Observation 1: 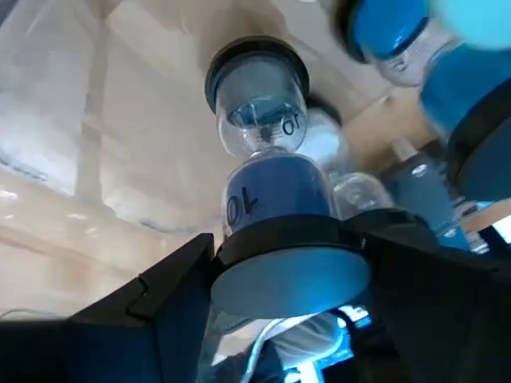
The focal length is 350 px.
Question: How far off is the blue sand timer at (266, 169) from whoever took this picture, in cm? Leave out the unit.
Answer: 9.9

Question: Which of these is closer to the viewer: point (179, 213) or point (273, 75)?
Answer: point (273, 75)

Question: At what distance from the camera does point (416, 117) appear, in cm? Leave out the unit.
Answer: 21.6

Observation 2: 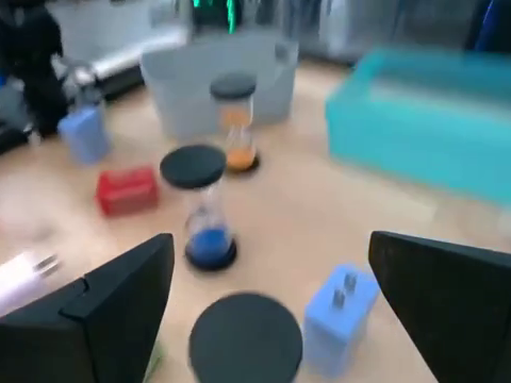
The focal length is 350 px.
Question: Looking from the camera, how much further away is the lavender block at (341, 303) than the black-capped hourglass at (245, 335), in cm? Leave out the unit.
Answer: 5.9

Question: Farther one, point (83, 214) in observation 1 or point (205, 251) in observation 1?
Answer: point (83, 214) in observation 1

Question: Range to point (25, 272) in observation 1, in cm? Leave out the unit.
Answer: 24.4

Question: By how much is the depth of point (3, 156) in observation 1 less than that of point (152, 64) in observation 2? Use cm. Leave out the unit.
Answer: 32.9

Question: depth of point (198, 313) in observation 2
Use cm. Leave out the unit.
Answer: 26.2

